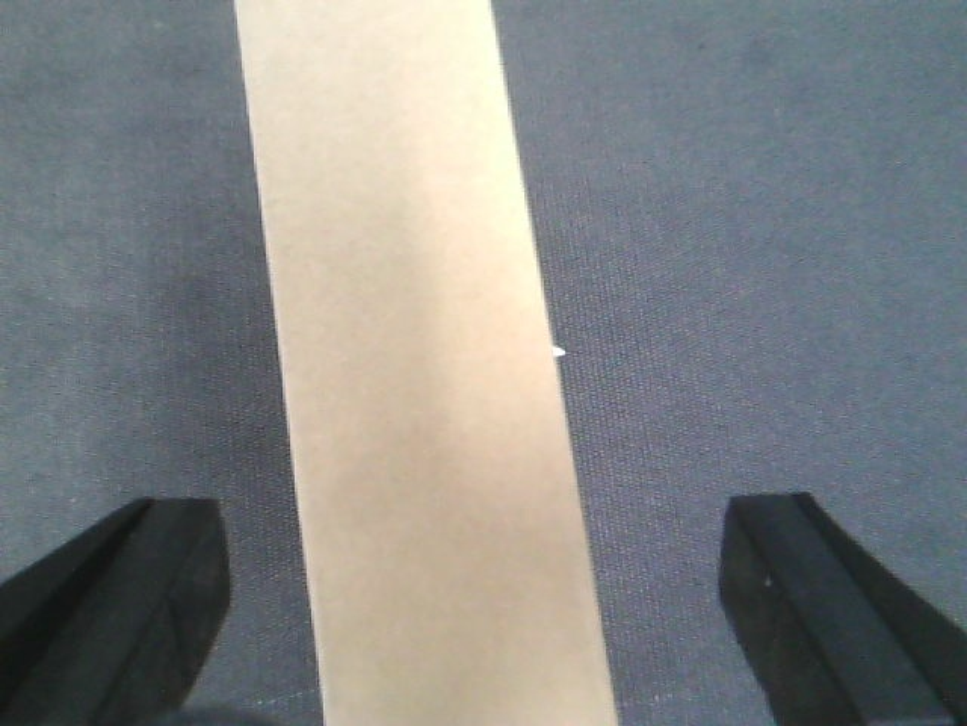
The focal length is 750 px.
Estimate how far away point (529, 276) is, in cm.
14.9
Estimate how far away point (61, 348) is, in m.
0.29
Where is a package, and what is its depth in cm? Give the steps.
Location: (408, 303)
Endpoints: (283, 381), (551, 347)
Size in pixels = sqrt((551 - 283)^2 + (381 - 347)^2) = 270 px
Real size: about 5.3 cm
Distance from the camera = focal length * real size / size in pixels = 750 * 5.3 / 270 = 14.7 cm
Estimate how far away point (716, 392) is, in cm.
29.0
